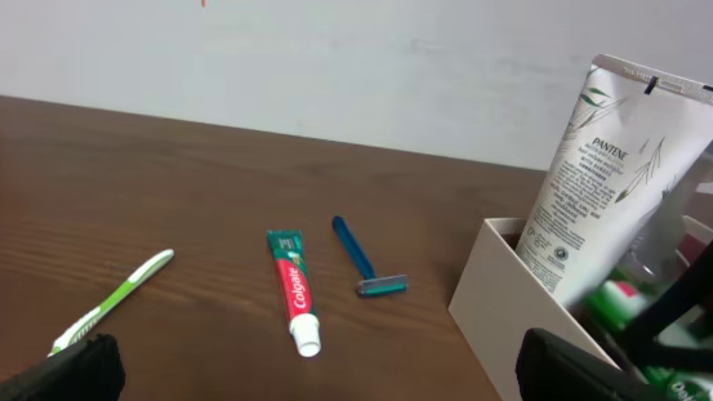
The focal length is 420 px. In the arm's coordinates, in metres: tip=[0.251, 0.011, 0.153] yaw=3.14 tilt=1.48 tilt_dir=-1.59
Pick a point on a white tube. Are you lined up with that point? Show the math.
White tube: at (637, 133)
Where the gripper would land if it went straight down: below the image
Error right in the image ≈ 0.166 m
Error up in the image ≈ 0.135 m
Image right, in the arm's axes = (cos(yaw), sin(yaw)) = (cos(3.14), sin(3.14)) = (-1.000, 0.002)
Image up, in the arm's axes = (-sin(yaw), cos(yaw)) = (-0.002, -1.000)
Move = error right · image right + error up · image up = 0.166 · (-1.000, 0.002) + 0.135 · (-0.002, -1.000) = (-0.166, -0.135) m
New position = tip + move = (0.251, 0.011) + (-0.166, -0.135) = (0.085, -0.124) m
Distance to move = √((-0.166)² + (-0.135)²) = 0.214 m
Lined up (within 0.02 m)? 0.214 ≥ 0.02, so no
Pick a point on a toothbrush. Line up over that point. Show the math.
Toothbrush: at (159, 261)
Where the gripper would land if it went straight down: below the image
Error right in the image ≈ -0.107 m
Error up in the image ≈ 0.211 m
Image right, in the arm's axes = (cos(yaw), sin(yaw)) = (cos(3.14), sin(3.14)) = (-1.000, 0.002)
Image up, in the arm's axes = (-sin(yaw), cos(yaw)) = (-0.002, -1.000)
Move = error right · image right + error up · image up = -0.107 · (-1.000, 0.002) + 0.211 · (-0.002, -1.000) = (0.107, -0.211) m
New position = tip + move = (0.251, 0.011) + (0.107, -0.211) = (0.358, -0.200) m
Distance to move = √(0.107² + (-0.211)²) = 0.237 m
Lined up already (within 0.02 m)? 0.237 ≥ 0.02, so no
